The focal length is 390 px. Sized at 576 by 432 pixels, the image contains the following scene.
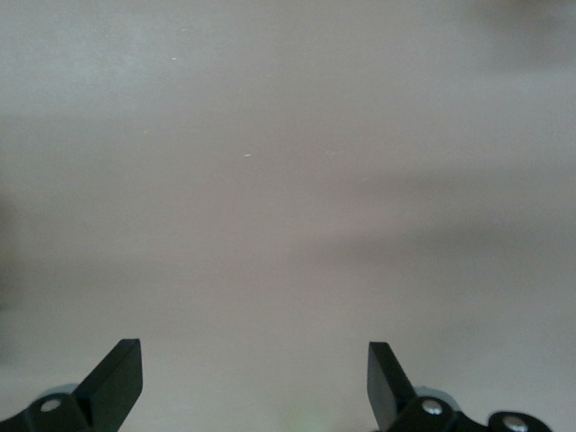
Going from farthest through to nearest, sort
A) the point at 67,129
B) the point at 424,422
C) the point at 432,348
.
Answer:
1. the point at 432,348
2. the point at 67,129
3. the point at 424,422

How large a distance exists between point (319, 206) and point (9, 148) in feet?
1.334

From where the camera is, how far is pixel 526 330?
1.882ft

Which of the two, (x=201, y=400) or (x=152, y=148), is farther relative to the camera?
(x=201, y=400)

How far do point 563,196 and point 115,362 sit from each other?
57.9cm

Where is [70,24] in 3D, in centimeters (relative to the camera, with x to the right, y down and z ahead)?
(-25.6, -22.6, 44.5)

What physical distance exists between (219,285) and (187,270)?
0.161ft

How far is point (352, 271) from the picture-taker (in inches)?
21.33

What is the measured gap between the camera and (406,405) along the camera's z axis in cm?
11.1

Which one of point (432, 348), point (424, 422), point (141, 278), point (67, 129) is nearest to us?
point (424, 422)

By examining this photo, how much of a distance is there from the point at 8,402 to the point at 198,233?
42.0 centimetres

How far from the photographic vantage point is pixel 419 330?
571 mm

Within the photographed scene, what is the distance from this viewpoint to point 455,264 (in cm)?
54.1

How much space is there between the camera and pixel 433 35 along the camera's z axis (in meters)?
0.455

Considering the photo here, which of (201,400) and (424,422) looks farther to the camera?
(201,400)

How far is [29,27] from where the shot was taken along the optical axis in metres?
0.445

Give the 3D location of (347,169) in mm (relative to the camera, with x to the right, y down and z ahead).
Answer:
(77, -61, 500)

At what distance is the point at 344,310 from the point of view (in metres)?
0.560

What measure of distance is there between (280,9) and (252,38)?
0.150ft

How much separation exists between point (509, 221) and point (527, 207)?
30 millimetres

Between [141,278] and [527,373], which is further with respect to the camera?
[527,373]

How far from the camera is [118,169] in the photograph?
1.624ft

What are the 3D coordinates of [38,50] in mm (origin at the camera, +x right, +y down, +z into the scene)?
(-299, -199, 452)
